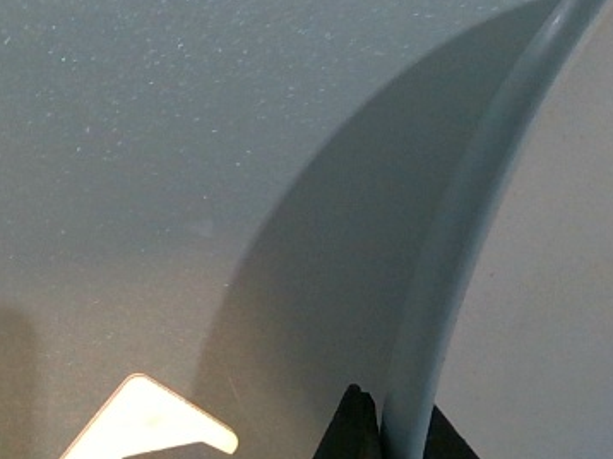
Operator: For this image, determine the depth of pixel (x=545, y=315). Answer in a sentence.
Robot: The distance from the camera to pixel (x=545, y=315) is 123mm.
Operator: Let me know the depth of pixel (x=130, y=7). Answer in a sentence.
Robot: From the look of it, pixel (x=130, y=7) is 113mm from the camera.
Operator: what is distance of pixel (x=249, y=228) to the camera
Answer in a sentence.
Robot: The camera is separated from pixel (x=249, y=228) by 126mm.
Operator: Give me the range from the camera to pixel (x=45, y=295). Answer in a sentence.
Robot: Pixel (x=45, y=295) sits 116mm from the camera.
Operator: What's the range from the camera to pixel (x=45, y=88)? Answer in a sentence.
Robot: The z-distance from the camera to pixel (x=45, y=88) is 111mm.
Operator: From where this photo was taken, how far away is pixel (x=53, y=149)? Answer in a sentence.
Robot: In this image, the depth of pixel (x=53, y=149) is roughly 113mm.
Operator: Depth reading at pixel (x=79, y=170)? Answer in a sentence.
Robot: Pixel (x=79, y=170) appears at a camera distance of 115mm.
